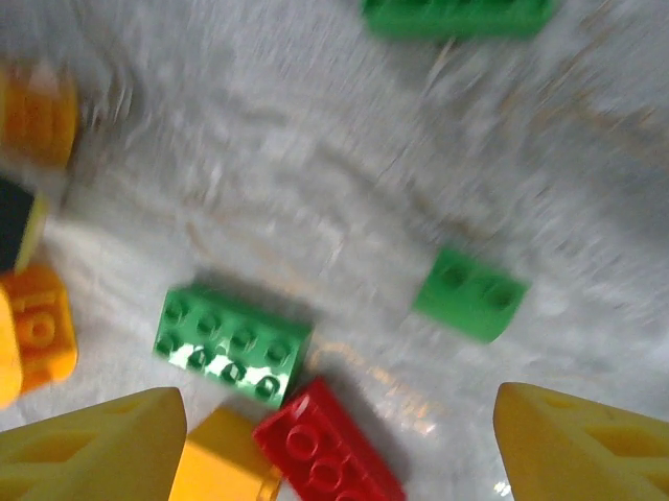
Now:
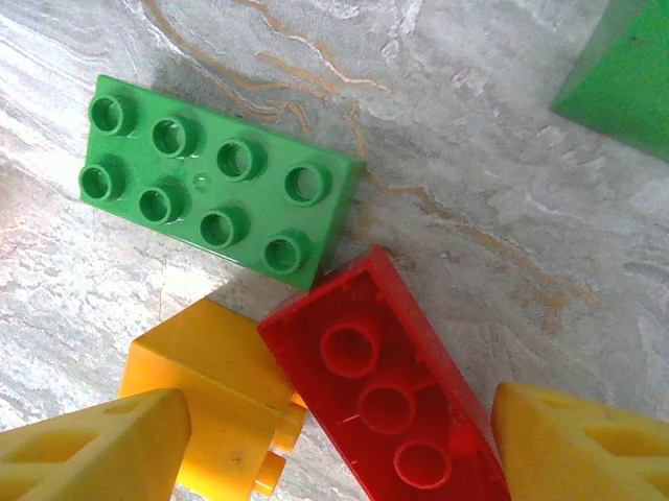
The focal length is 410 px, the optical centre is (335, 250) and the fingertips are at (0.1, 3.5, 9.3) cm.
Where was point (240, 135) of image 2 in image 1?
[243, 324]
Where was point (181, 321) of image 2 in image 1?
[209, 423]
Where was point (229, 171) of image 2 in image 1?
[236, 344]
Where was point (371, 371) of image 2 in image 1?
[314, 455]
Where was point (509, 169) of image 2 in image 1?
[391, 337]
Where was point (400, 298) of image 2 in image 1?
[330, 411]
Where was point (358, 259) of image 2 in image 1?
[305, 391]
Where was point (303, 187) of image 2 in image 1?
[275, 353]
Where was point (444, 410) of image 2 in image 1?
[357, 477]
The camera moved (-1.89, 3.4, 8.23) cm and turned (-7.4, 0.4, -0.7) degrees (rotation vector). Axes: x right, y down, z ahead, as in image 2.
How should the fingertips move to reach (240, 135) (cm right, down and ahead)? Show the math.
Match in image 1: (243, 324)
Lens distortion: small
Without the rotation = (243, 324) rotated by (7.4, -0.4, 0.7) degrees = (241, 269)
Parallax in y = 269 - 135 = 134 px
Pixels from centre = 269 - 250 = 19 px
Depth = (focal length · move down - pixels from centre · move ahead) / parallax = (410 · 3.4 - 19 · 8.23) / 134 = (1394 - 156.37) / 134 = 1237.63 / 134 = 9.2 cm
Right of the camera = (x - centre x) · depth / focal length = (240 - 335) · 9.2 / 410 = -2.1 cm
Down from the camera = (y - centre y) · depth / focal length = (135 - 250) · 9.2 / 410 = -2.6 cm
Offset = (right, down, depth) - fingertips = (-2.1, -2.6, 9.2) - (0.1, 3.5, 9.3) = (-2.2, -6.1, -0.1) cm
Between the fingers? no
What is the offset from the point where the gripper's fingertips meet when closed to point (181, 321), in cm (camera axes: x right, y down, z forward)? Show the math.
Match in image 1: (209, 423)
Lens distortion: small
Without the rotation = (209, 423) rotated by (7.4, -0.4, 0.7) degrees = (210, 362)
Parallax in y = 362 - 321 = 41 px
Pixels from centre = 362 - 250 = 112 px
Depth = (focal length · move down - pixels from centre · move ahead) / parallax = (410 · 3.4 - 112 · 8.23) / 41 = (1394 - 921.76) / 41 = 472.24 / 41 = 11.5 cm
Right of the camera = (x - centre x) · depth / focal length = (181 - 335) · 11.5 / 410 = -4.3 cm
Down from the camera = (y - centre y) · depth / focal length = (321 - 250) · 11.5 / 410 = 2.0 cm
Offset = (right, down, depth) - fingertips = (-4.3, 2.0, 11.5) - (0.1, 3.5, 9.3) = (-4.4, -1.5, 2.2) cm
Between the fingers? no
